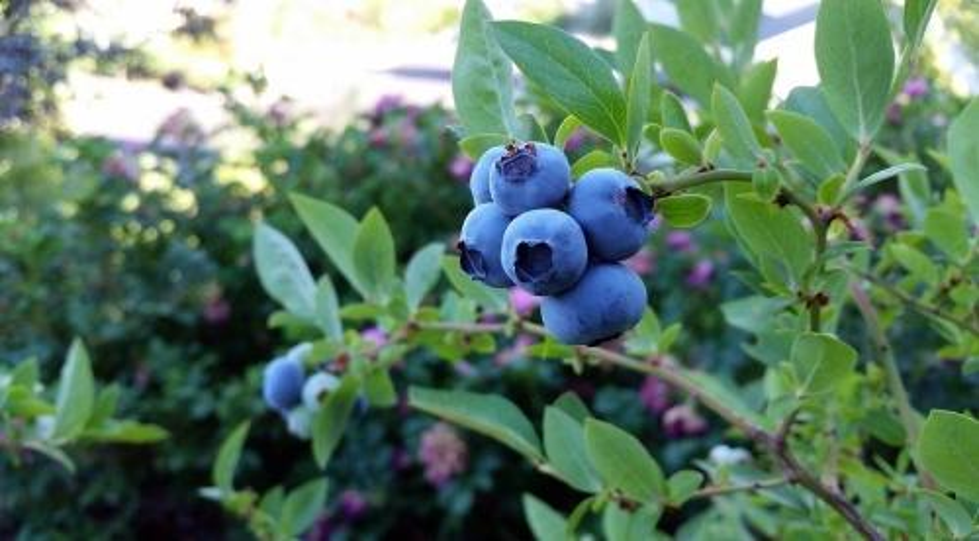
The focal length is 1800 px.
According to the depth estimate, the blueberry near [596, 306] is 10.1 inches from the camera.
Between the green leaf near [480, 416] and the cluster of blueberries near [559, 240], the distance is 4.3 inches.
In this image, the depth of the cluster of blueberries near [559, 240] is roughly 9.7 inches.
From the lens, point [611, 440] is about 12.8 inches away.
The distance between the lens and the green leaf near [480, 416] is 13.9 inches.
